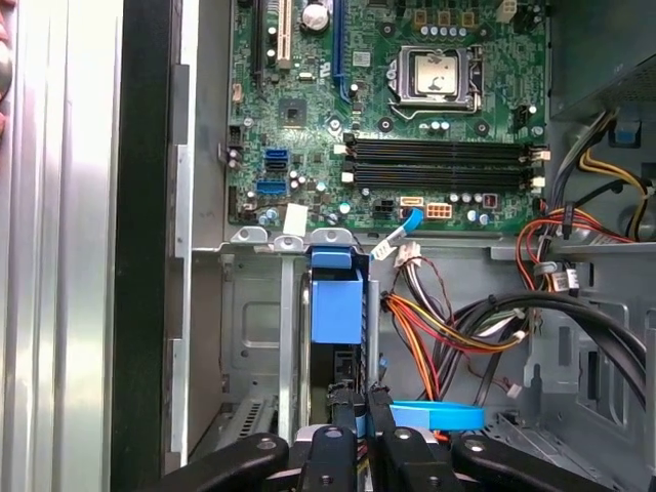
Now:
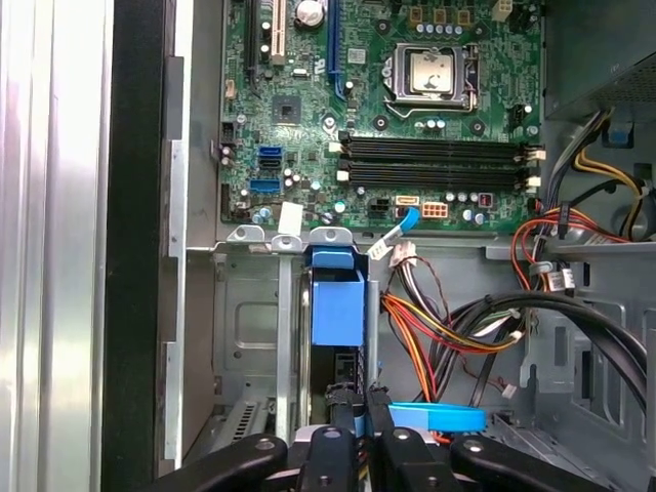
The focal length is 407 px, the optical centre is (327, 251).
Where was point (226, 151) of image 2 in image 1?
[233, 153]
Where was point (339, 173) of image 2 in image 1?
[344, 175]
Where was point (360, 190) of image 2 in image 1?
[365, 191]
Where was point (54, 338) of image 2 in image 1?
[68, 337]
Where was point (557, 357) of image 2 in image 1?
[561, 357]
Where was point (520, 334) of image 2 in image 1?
[523, 334]
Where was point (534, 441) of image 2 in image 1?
[539, 441]
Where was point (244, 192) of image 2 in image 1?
[251, 193]
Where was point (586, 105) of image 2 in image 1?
[592, 104]
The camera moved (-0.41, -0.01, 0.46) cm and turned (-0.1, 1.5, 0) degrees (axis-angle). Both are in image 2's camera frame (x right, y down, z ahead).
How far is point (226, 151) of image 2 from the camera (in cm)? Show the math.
In image 1: (233, 153)
Lens distortion: small
Corrected for the turn = (233, 153) rotated by (0.1, -1.5, 0) degrees = (222, 152)
Parallax in x = 222 - 226 = -4 px, too small to triangulate
Depth by eye ~ 29.5 cm
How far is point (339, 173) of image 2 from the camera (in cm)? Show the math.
In image 1: (344, 175)
Lens distortion: small
Corrected for the turn = (344, 175) rotated by (0.1, -1.5, 0) degrees = (333, 174)
Parallax in x = 333 - 339 = -6 px, too small to triangulate
Depth by eye ~ 29.0 cm
